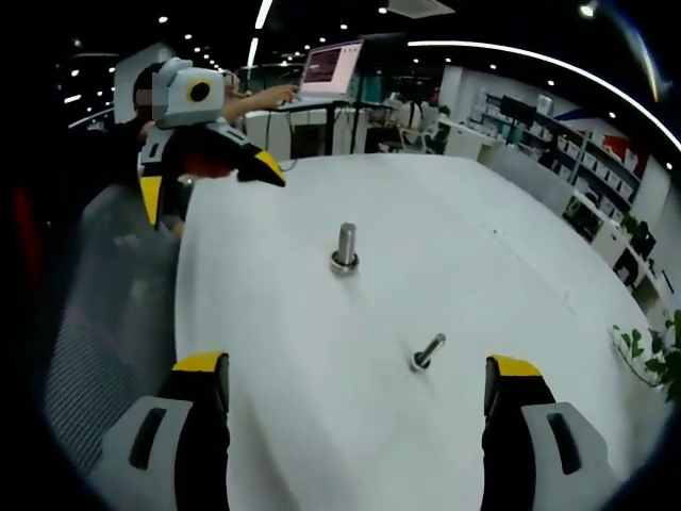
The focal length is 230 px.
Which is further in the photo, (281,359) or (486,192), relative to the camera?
(486,192)

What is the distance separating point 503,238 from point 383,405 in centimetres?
42.2

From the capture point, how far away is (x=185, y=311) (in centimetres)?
21.7

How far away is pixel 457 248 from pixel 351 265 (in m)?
0.199

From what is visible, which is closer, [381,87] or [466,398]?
[466,398]

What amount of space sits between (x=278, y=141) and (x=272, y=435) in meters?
2.059

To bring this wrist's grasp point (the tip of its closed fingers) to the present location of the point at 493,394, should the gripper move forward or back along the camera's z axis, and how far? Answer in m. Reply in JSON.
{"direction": "back", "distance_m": 0.057}

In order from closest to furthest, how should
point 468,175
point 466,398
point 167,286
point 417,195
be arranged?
point 466,398, point 167,286, point 417,195, point 468,175

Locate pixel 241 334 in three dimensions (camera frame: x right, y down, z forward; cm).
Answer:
(-11.3, 7.8, 20.9)

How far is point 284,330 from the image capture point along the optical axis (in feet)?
0.725

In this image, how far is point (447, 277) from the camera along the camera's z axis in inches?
11.89

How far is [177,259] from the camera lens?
0.954 feet

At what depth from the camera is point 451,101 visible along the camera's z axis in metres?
3.755

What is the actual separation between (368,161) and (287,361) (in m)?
0.604

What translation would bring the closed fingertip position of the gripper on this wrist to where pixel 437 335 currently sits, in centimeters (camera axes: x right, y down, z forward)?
(6.7, -0.1, 3.9)

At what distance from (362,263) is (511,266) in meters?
0.282

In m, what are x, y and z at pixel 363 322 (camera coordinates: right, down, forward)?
(0.016, 0.067, 0.239)

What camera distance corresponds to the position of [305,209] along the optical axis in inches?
15.60

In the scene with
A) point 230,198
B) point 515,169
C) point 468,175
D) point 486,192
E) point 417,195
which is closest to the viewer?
point 230,198

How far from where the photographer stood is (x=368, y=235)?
0.354 metres

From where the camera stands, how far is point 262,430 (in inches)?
5.61

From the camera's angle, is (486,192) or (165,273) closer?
(165,273)

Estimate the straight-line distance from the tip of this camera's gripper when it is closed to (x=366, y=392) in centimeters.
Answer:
8.2

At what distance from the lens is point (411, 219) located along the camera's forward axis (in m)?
0.405

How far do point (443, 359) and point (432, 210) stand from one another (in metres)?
0.325

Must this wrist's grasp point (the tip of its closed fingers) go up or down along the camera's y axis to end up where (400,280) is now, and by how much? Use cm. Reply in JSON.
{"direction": "up", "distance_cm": 3.6}

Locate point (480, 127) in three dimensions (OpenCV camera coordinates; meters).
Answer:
(2.784, -2.826, 3.583)
